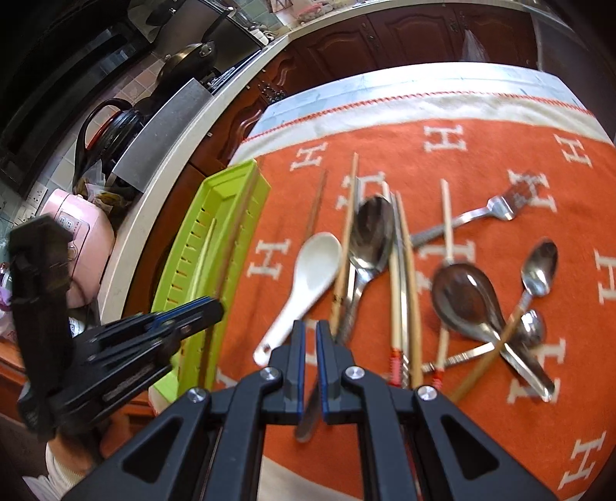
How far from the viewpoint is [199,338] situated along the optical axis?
0.207m

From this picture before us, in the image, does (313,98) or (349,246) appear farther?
(313,98)

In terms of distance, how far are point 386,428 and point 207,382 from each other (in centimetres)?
22.0

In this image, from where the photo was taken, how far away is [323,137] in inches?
11.45

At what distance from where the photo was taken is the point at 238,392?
0.067 meters

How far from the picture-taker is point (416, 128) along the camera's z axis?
216 millimetres

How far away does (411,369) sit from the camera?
0.130 metres

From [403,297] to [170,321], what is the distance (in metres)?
0.161

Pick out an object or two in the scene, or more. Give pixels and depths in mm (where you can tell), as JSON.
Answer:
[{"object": "pink appliance", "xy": [84, 235]}, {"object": "large steel spoon", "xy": [371, 231], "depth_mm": 174}, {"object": "white ceramic spoon", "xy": [308, 265], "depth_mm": 207}, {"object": "fork", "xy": [496, 210], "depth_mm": 143}]

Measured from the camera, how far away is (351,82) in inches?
13.39

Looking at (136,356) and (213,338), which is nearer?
(136,356)

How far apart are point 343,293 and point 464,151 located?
185mm

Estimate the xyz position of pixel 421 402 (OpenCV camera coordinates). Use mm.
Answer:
(37, 44, 61)

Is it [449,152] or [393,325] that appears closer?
[393,325]

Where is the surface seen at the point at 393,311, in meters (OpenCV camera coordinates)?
(0.059, 0.032, 0.154)

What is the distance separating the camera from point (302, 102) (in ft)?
1.277

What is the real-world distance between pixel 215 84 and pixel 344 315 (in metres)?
0.825

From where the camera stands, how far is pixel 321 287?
19.2cm
